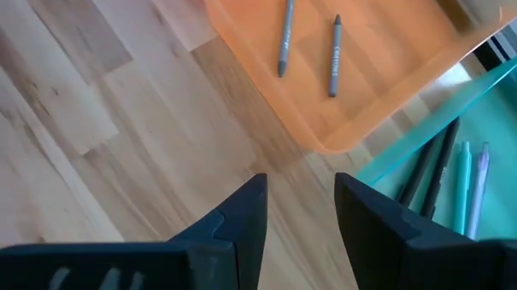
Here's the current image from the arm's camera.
Operator: The teal bin @ (498, 105) stays put; if you carried the orange bin @ (416, 24) there, would you move it right or left across the image?
Robot: Right.
Operator: Judging by the image, which way, down or up, should the orange bin @ (416, 24) go to reach the teal bin @ (498, 105)?
Robot: Down.
Operator: i'm wondering: would 9.6 cm forward take the fingertips past the teal bin @ (498, 105)? Write 1 for yes and 0 for no.
Robot: 0
